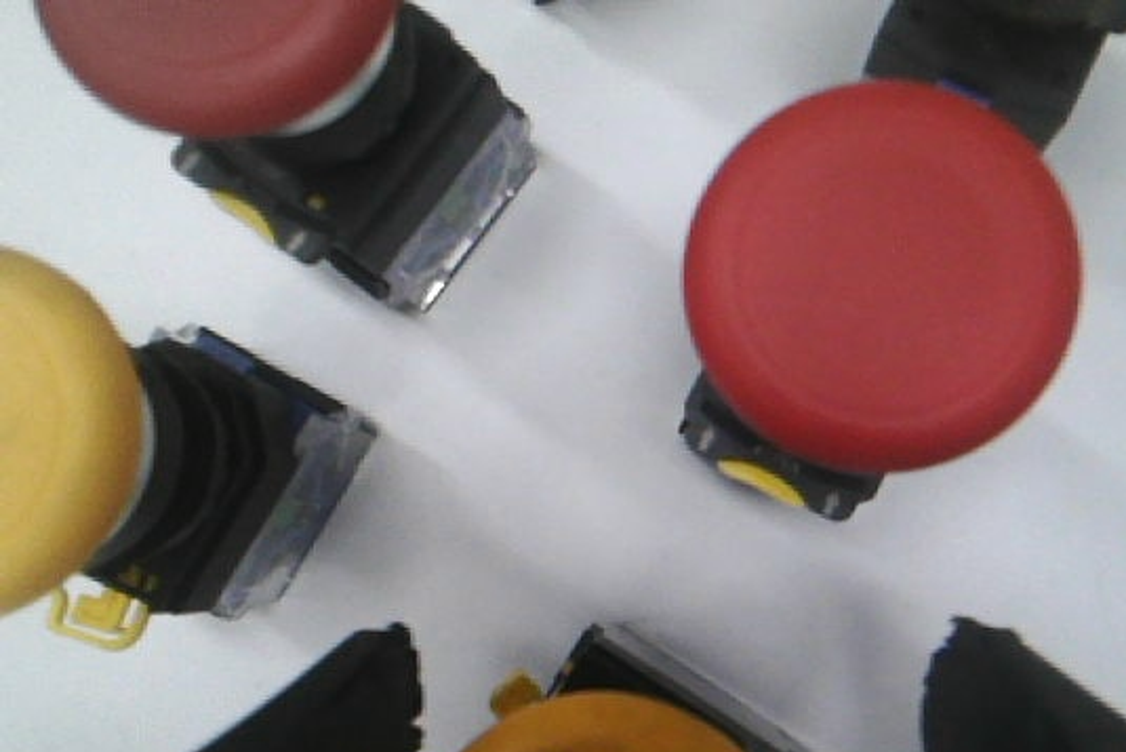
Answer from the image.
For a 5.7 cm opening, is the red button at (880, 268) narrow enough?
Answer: Yes.
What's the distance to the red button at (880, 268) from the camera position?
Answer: Looks like 9.9 cm.
